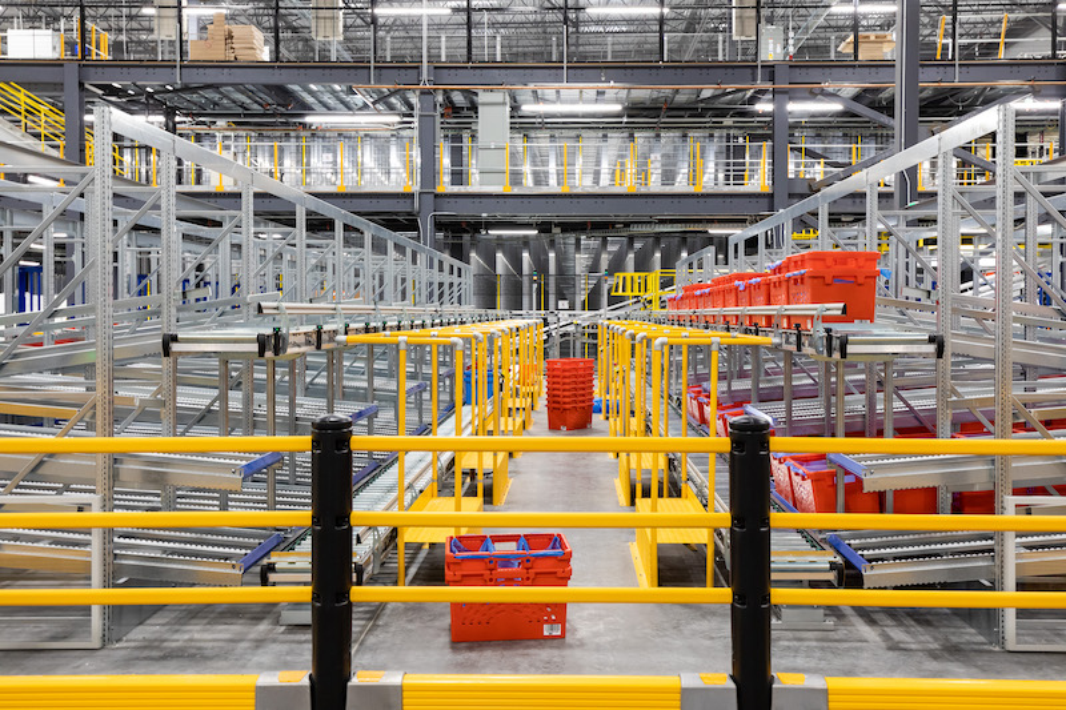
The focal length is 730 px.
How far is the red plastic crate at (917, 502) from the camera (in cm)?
539.5
